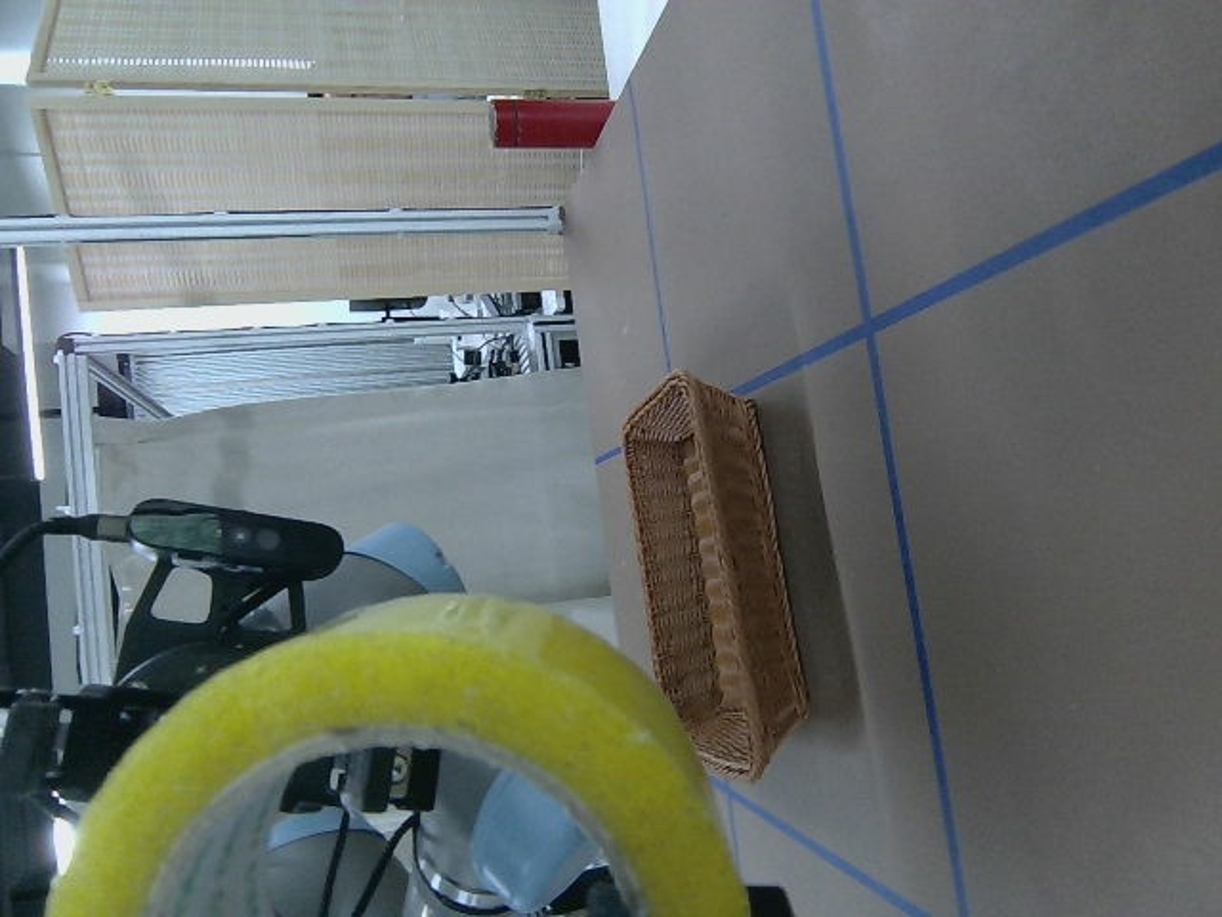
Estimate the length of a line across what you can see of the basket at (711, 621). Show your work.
Actual size ≈ 33.6 cm
Edges: (674, 372), (748, 778)
Size in the image = √((748 - 674)² + (778 - 372)²) = 413 px
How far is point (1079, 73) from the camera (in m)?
0.402
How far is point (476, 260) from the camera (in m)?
1.828
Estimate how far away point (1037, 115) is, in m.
0.427
